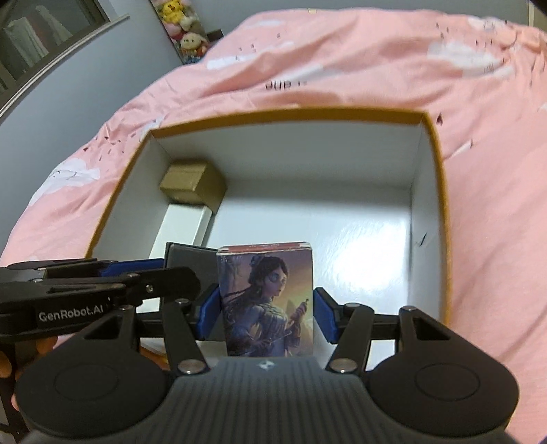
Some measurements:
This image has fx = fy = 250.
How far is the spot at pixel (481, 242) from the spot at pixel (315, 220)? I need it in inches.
6.9 in

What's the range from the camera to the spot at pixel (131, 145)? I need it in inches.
17.2 in

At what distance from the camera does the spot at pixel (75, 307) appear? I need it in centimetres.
8.6 cm

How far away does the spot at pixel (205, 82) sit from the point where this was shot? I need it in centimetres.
46.7 cm

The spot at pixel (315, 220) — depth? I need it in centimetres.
28.2 cm

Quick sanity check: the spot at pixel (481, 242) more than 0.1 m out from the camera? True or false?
true

